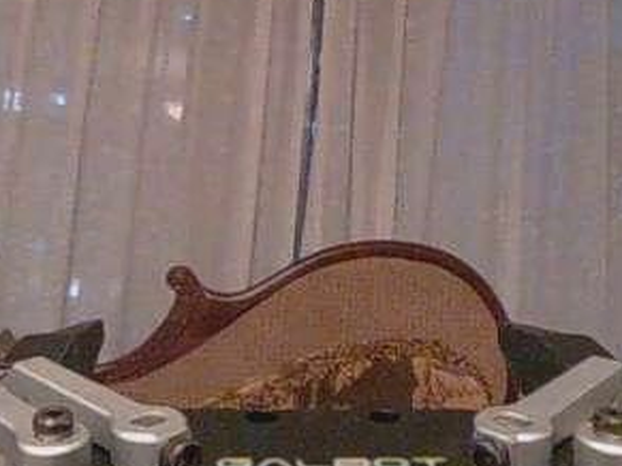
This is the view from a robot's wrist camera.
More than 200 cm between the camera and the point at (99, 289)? yes
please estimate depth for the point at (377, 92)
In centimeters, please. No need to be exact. around 276 cm
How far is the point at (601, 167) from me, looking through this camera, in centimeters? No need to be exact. around 280 cm
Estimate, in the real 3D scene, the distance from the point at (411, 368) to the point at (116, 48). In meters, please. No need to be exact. around 1.51 m
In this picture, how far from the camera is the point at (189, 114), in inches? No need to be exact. around 106 in
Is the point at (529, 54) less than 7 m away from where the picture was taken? yes
